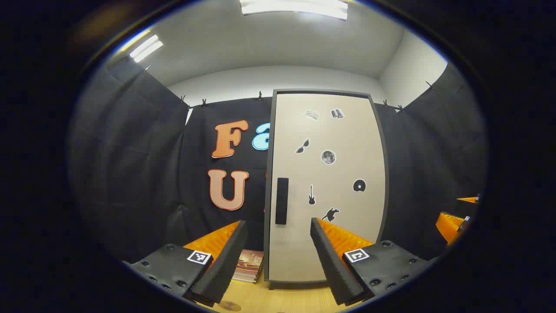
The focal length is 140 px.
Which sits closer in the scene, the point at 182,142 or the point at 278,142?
the point at 278,142

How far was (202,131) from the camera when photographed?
105.8 cm

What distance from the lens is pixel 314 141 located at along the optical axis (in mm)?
418

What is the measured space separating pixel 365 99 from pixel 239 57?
2171mm

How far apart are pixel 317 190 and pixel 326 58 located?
2319mm

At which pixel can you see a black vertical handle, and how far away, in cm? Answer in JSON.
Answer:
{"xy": [282, 201], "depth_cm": 36.1}

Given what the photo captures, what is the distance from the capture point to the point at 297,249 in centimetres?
34.7

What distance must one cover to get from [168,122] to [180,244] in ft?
3.72

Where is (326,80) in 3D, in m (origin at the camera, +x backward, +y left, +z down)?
(-1.732, -0.760, -1.344)

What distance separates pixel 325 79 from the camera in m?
1.74

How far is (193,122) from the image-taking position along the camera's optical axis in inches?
42.40

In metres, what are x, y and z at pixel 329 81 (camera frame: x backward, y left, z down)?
(-1.725, -0.793, -1.335)

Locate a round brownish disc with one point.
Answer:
(229, 306)

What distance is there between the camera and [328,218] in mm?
354

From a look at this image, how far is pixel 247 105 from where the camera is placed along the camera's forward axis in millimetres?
1150

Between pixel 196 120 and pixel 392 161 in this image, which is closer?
pixel 392 161

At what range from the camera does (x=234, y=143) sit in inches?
39.69

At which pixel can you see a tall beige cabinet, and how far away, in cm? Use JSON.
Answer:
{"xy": [328, 187], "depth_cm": 37.8}

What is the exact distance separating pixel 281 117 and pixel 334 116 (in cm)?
18.4

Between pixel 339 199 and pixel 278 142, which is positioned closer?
pixel 339 199
